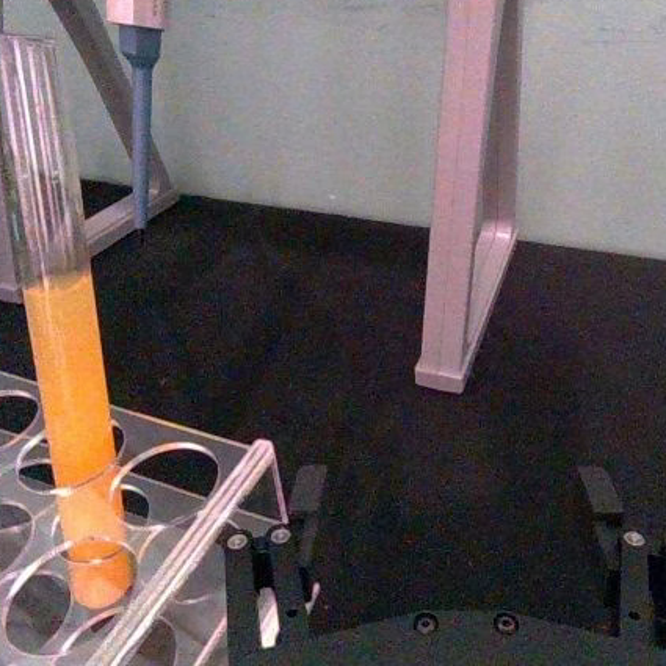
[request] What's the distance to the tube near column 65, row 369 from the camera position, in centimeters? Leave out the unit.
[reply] 18.2
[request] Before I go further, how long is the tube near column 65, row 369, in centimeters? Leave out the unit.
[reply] 17.5
